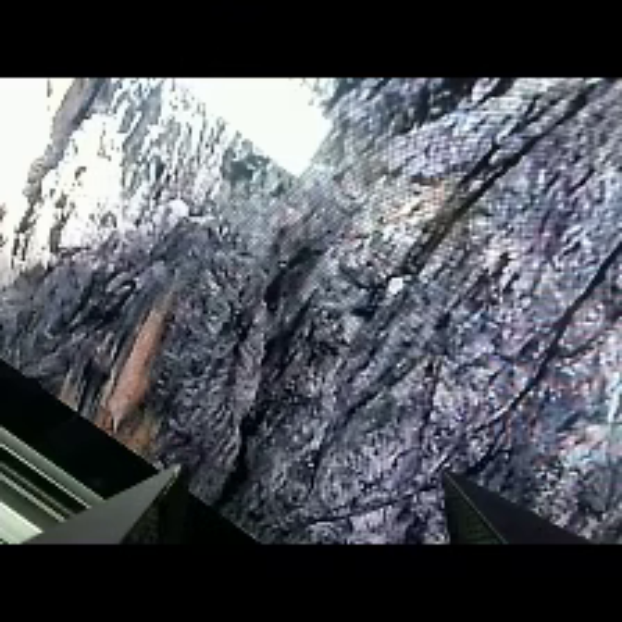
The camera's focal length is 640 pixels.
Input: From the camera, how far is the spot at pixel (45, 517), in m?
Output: Maybe 0.333 m.
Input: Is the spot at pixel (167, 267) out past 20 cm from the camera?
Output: yep
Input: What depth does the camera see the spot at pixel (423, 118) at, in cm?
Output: About 26.8 cm from the camera.
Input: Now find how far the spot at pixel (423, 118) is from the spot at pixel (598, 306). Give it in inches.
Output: 4.3 in or so.
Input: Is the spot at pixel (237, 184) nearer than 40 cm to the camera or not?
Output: yep
